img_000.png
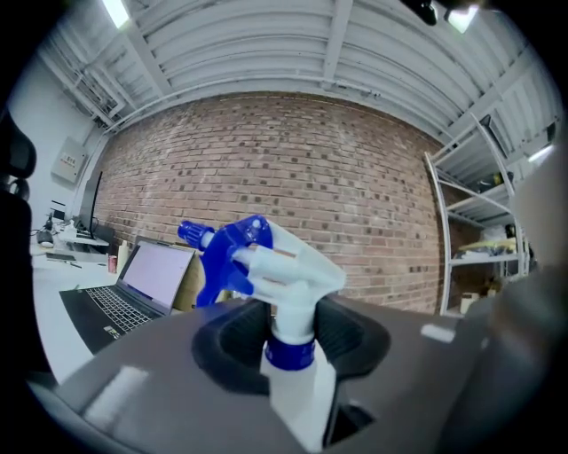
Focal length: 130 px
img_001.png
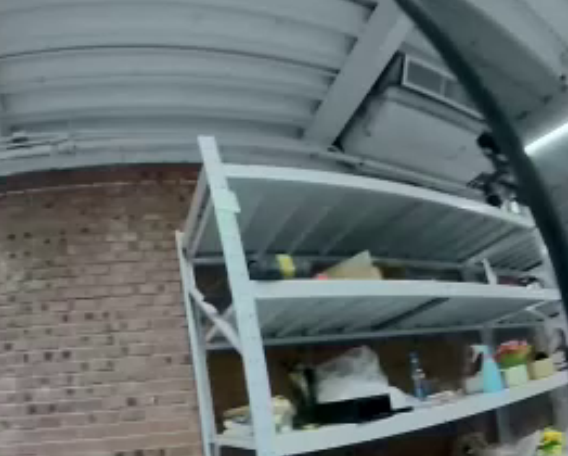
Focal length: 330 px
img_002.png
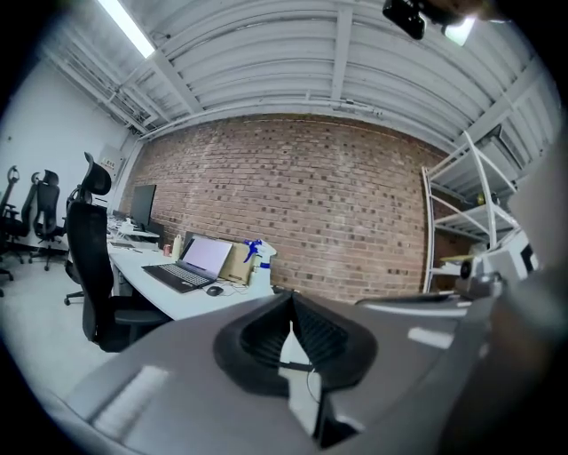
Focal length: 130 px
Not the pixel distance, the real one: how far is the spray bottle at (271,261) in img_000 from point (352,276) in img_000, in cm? 73.2
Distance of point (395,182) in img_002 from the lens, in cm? 100.2
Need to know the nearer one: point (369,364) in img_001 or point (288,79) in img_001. point (369,364) in img_001
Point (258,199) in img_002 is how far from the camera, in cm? 111.4
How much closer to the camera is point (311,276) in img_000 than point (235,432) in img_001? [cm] 88.5
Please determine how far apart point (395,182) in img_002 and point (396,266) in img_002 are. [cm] 74.3
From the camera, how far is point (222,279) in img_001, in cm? 156.6
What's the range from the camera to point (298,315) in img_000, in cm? 7.5
